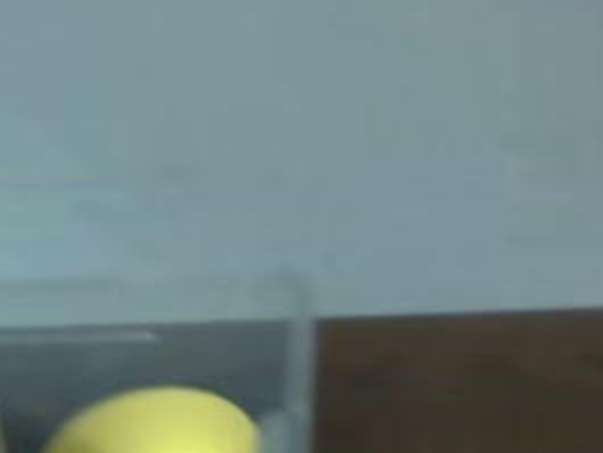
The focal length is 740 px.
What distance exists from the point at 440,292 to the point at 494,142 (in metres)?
0.131

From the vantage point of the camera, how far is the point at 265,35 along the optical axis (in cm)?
54.0

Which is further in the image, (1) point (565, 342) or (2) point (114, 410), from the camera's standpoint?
(1) point (565, 342)

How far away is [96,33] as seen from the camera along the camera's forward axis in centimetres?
54.6

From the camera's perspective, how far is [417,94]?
21.74 inches

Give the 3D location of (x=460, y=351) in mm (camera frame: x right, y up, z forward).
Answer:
(119, -96, 580)

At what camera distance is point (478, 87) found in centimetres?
55.0

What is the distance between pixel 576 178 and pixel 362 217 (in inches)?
6.18

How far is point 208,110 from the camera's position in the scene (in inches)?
22.18

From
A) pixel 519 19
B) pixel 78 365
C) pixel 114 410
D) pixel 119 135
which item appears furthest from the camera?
pixel 119 135

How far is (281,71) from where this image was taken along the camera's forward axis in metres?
0.550

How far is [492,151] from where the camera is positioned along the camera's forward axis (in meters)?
0.569

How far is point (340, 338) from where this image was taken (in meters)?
0.614

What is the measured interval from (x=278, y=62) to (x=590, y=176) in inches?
9.58

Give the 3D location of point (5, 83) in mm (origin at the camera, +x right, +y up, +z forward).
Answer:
(-235, 114, 567)

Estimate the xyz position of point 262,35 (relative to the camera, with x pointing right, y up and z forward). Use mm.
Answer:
(-30, 137, 540)

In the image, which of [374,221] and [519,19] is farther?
[374,221]

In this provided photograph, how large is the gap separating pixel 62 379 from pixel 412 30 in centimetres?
33.5

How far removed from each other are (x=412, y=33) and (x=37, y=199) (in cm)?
32.5

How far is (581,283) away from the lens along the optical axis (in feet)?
2.013

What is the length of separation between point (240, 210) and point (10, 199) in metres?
0.198

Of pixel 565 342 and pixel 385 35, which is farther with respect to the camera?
pixel 565 342

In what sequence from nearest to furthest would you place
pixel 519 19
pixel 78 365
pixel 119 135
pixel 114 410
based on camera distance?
1. pixel 114 410
2. pixel 78 365
3. pixel 519 19
4. pixel 119 135
